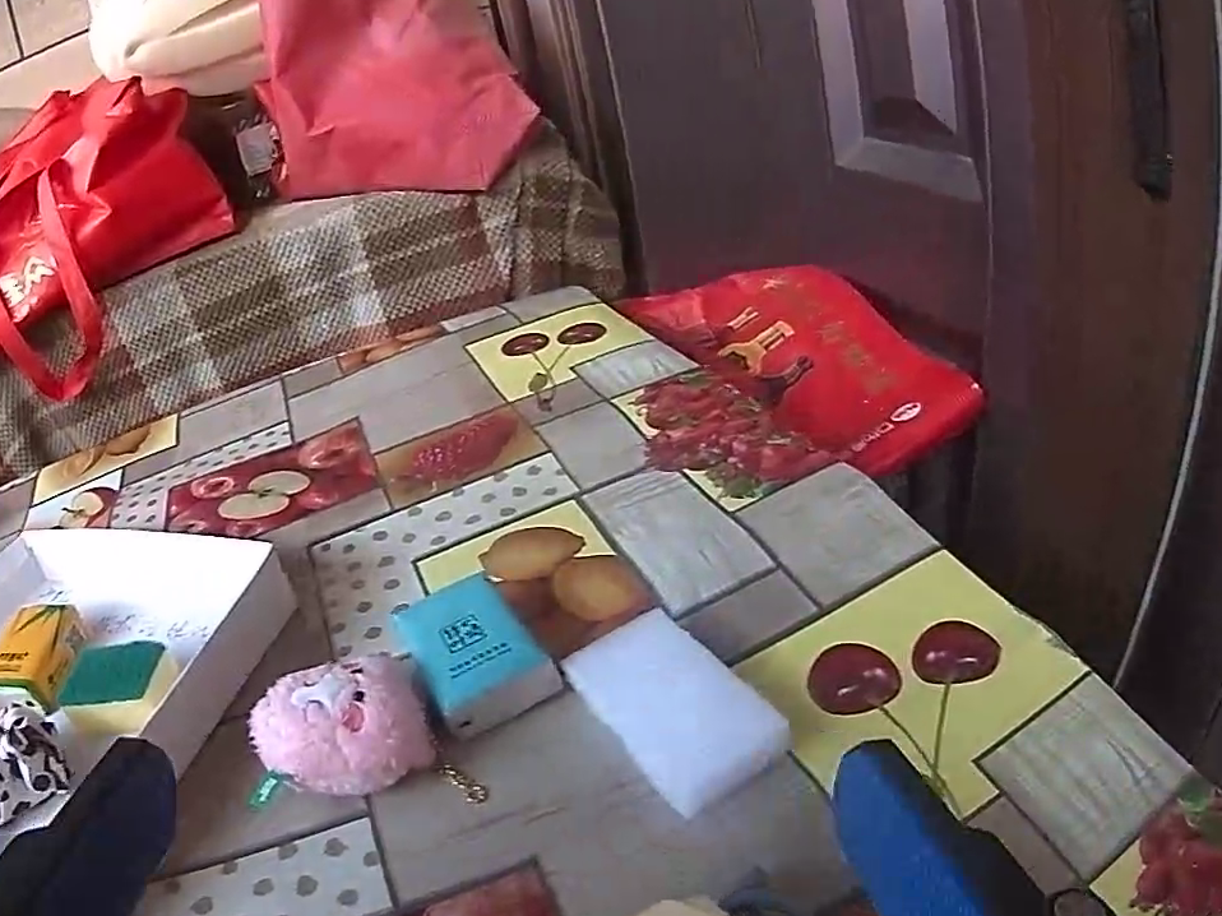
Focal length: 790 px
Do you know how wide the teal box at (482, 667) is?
4.9 cm
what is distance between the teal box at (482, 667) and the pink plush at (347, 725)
6.1 cm
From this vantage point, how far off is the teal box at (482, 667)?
32.2 cm
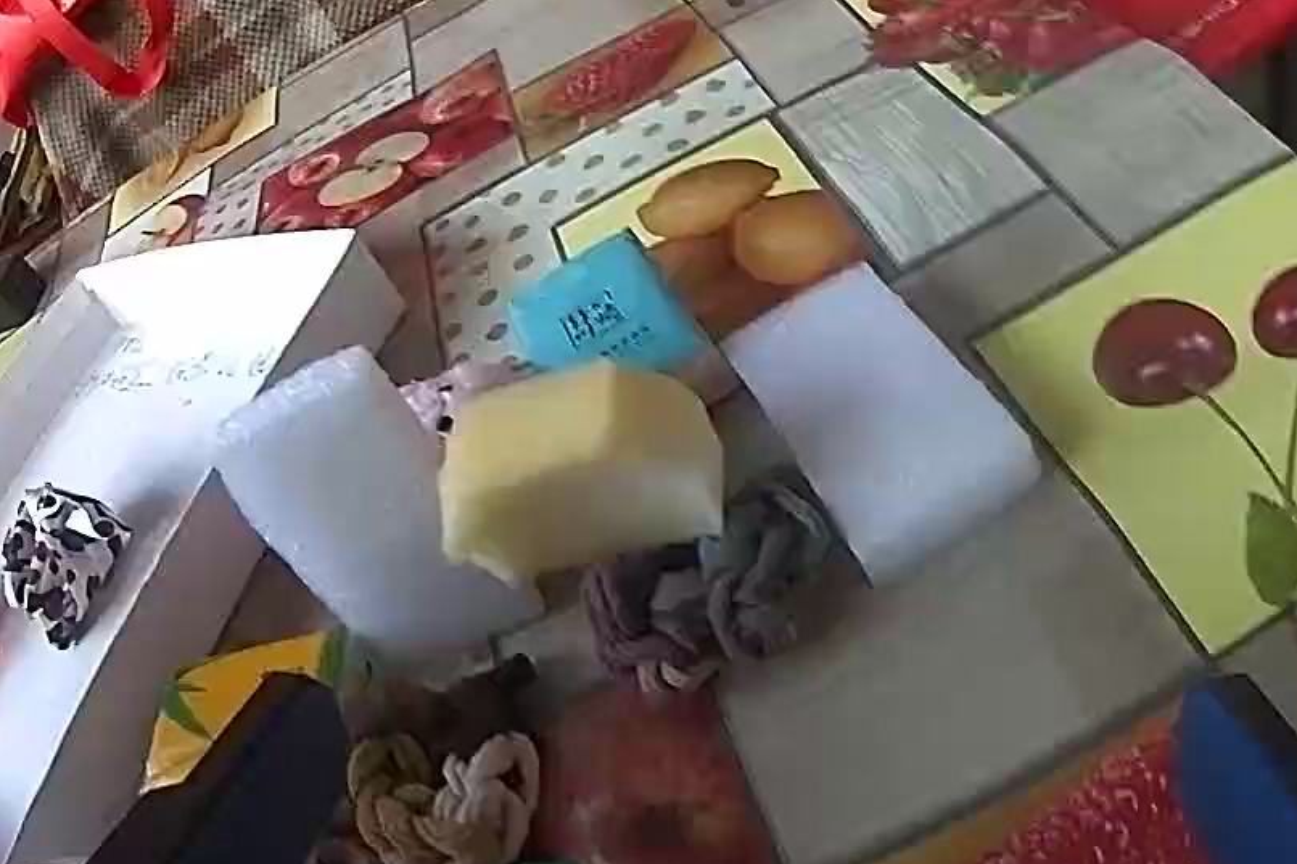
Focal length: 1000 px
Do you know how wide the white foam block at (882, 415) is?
4.9 cm
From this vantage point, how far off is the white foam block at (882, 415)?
25.2 cm
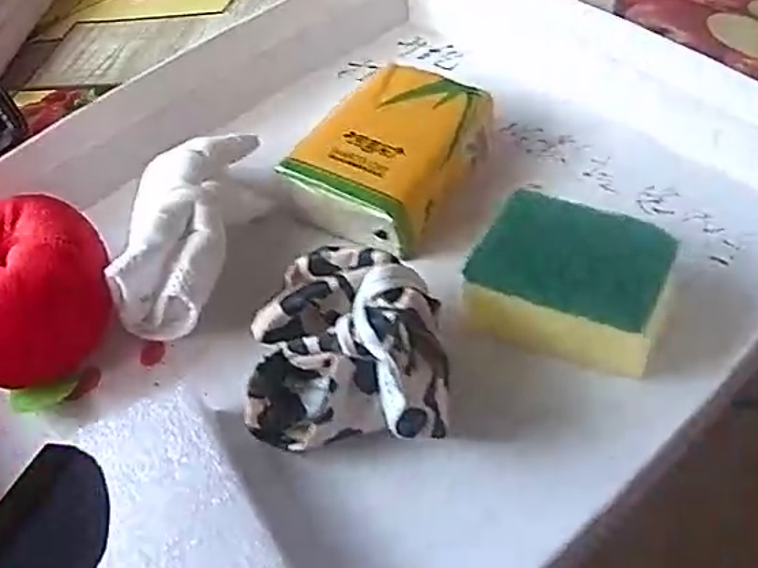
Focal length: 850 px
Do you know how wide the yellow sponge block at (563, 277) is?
6.0 cm
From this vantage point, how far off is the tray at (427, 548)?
21.4 cm
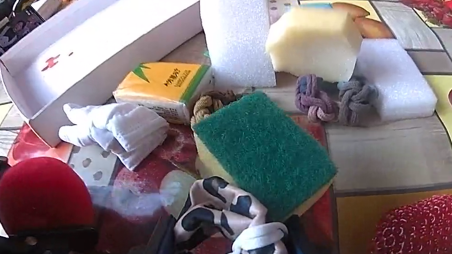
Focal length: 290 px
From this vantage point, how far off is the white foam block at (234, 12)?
19.7 cm
